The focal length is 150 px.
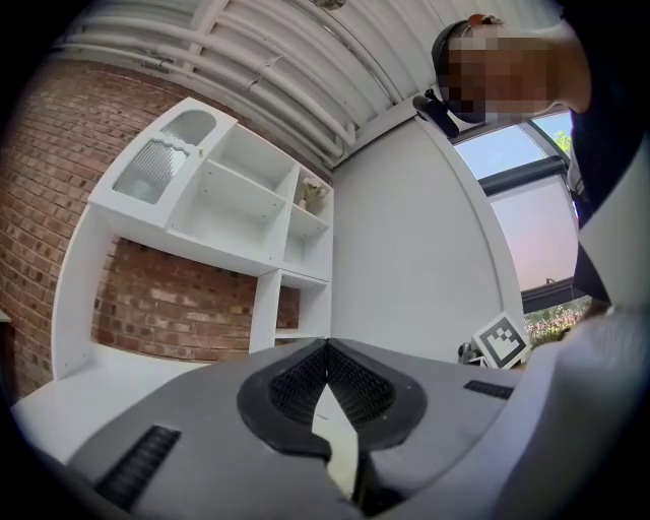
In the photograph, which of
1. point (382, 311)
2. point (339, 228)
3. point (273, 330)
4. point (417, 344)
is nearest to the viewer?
point (273, 330)

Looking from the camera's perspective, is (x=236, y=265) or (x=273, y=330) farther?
(x=236, y=265)

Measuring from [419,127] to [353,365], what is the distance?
1.823 metres

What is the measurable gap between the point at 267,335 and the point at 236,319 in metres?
0.290

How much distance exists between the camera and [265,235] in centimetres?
78.2

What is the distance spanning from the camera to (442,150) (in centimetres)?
83.5

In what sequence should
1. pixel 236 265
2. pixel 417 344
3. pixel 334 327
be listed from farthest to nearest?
pixel 334 327 → pixel 417 344 → pixel 236 265

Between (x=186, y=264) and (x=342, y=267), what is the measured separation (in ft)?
3.340

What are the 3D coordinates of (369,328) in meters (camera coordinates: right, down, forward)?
(0.267, 0.442, 0.912)

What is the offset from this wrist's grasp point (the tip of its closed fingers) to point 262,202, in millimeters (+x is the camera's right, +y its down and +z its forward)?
(-329, -336, 595)

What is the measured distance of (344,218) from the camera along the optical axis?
4.512ft

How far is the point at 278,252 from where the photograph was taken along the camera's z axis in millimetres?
618

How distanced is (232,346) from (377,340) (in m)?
0.811

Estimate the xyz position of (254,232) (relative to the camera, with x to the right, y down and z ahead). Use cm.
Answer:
(-40.7, -15.3, 80.6)

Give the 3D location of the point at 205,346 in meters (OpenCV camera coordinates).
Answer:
(-0.566, 0.409, 0.549)

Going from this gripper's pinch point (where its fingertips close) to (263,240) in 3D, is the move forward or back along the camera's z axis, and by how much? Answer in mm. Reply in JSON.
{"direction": "forward", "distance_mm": 677}

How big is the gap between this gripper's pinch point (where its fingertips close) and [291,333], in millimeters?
568

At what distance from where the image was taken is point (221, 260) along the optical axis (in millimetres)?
539

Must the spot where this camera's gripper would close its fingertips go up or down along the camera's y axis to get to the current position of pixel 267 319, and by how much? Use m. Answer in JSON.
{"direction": "down", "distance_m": 0.184}

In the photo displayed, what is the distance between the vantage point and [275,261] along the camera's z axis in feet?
2.006

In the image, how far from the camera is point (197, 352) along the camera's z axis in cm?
51.3

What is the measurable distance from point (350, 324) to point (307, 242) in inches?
25.22

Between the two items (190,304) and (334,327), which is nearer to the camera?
(190,304)

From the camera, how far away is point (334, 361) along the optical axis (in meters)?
0.094

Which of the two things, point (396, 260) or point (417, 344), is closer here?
point (417, 344)

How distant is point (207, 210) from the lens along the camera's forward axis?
63.7 centimetres

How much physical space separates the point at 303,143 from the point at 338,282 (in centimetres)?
137.4
